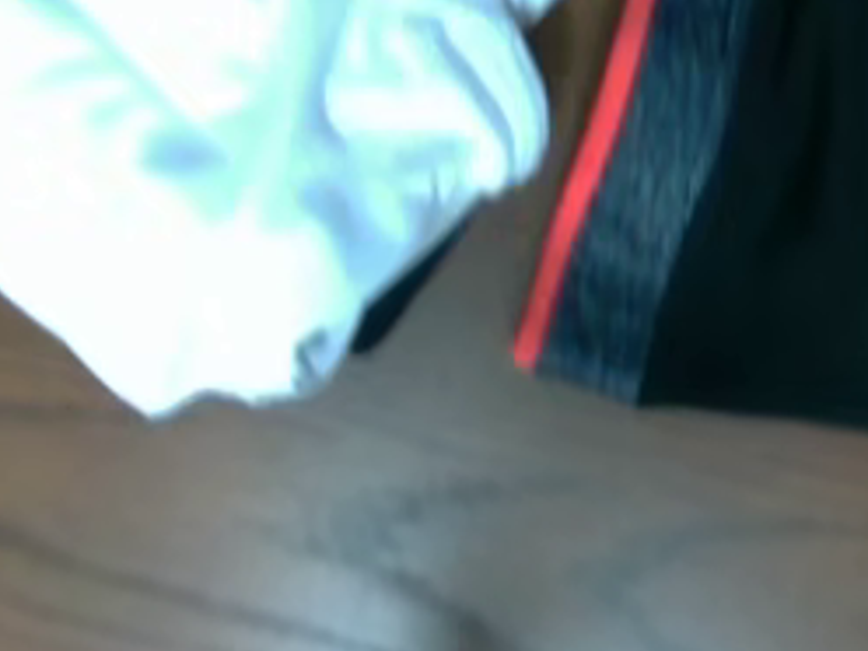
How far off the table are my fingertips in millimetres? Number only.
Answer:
316
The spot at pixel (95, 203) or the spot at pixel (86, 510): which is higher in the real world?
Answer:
spot at pixel (95, 203)
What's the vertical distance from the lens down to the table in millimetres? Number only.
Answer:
410
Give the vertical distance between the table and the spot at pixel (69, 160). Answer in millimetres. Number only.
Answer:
82
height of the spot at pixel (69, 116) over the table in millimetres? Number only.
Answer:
81
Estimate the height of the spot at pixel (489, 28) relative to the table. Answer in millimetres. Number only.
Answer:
83
